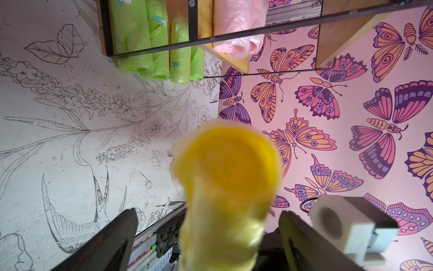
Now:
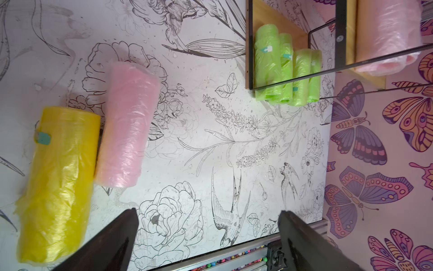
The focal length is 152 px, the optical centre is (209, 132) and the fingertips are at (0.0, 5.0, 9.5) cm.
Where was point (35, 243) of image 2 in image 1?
out of view
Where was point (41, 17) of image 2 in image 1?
out of view
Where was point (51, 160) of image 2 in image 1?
out of view
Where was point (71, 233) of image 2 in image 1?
out of view
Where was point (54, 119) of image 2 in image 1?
out of view
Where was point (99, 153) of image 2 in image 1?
out of view
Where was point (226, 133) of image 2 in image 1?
[67, 120]
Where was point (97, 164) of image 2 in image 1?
out of view
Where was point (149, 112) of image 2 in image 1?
out of view
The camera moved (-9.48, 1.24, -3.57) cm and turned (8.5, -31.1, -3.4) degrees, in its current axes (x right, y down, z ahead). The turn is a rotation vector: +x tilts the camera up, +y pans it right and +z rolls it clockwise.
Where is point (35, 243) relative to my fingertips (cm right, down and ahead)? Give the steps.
In image 1: out of view, so can't triangulate
Estimated depth ≈ 13.6 cm
Right of the camera ≈ -15.6 cm
Down from the camera ≈ 9.3 cm
From the fingertips = (right, down, depth) - fingertips = (-15.6, 9.3, 13.6) - (0.0, 5.0, 9.5) = (-15.6, 4.3, 4.1) cm
Between the fingers? no
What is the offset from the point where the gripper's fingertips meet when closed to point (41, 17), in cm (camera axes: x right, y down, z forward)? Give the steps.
In image 1: out of view, so can't triangulate
Estimated depth ≈ 16.8 cm
Right of the camera ≈ -18.6 cm
Down from the camera ≈ -12.0 cm
From the fingertips = (right, down, depth) - fingertips = (-18.6, -12.0, 16.8) - (0.0, 5.0, 9.5) = (-18.6, -17.0, 7.3) cm
Between the fingers? no
